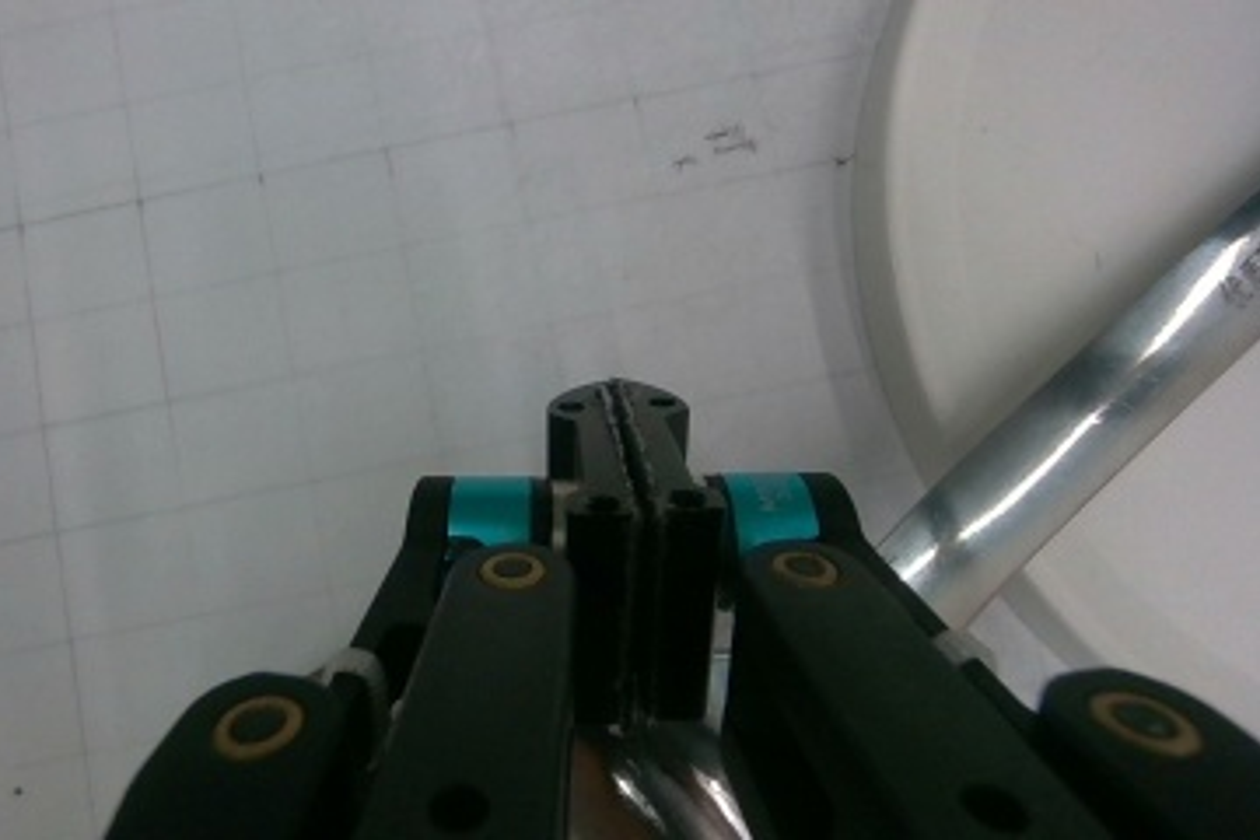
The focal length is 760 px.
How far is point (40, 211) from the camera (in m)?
0.144
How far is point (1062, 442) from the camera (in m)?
0.119
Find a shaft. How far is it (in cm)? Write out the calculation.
Location: (1083, 435)
Edges: (1071, 362), (1147, 440)
Span in the image = √((1147 - 1071)² + (440 - 362)²) = 109 px
True span ≈ 1.7 cm
Depth = focal length · true span / span in the image = 760 · 1.7 / 109 = 11.9 cm
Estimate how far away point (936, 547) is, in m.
0.100
